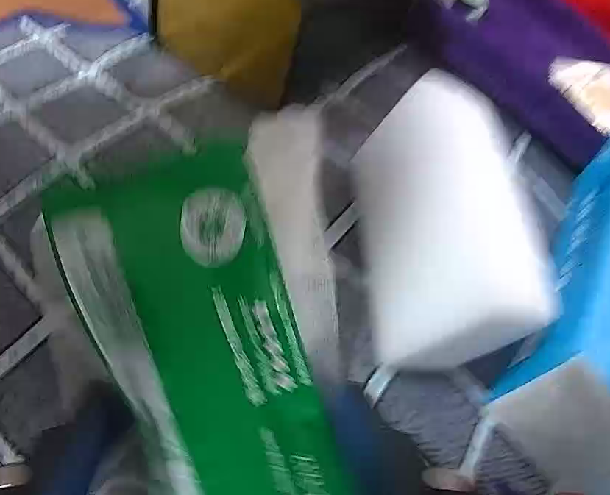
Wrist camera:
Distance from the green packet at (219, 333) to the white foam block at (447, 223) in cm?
6.3
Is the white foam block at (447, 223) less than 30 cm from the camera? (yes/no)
yes
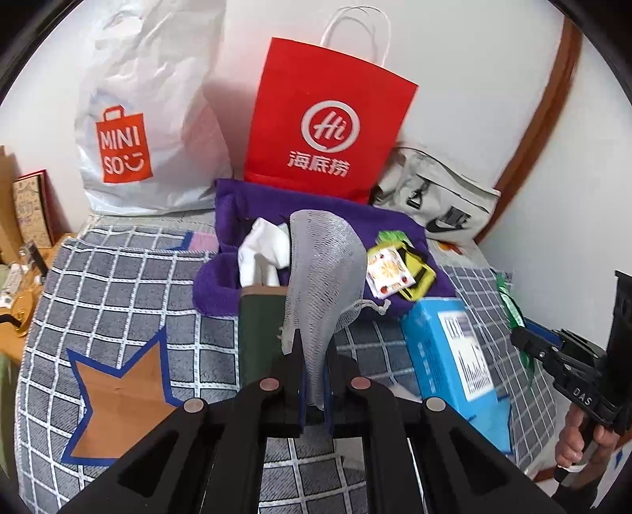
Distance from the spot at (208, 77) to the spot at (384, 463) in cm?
49.8
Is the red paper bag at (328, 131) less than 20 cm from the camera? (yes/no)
no
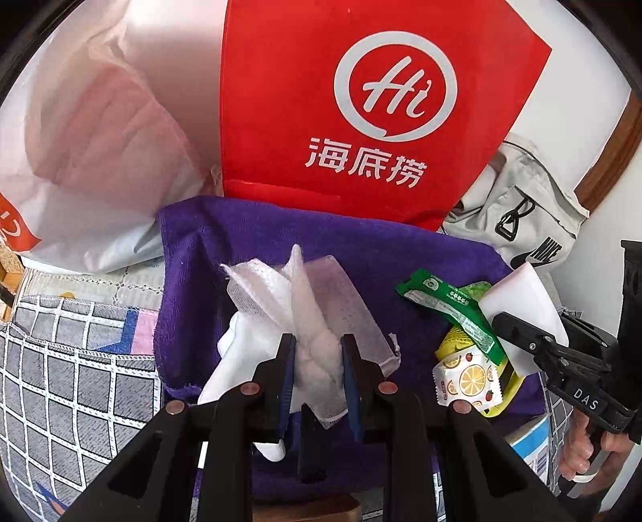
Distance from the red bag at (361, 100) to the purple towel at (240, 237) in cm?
14.0
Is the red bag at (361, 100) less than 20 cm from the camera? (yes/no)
yes
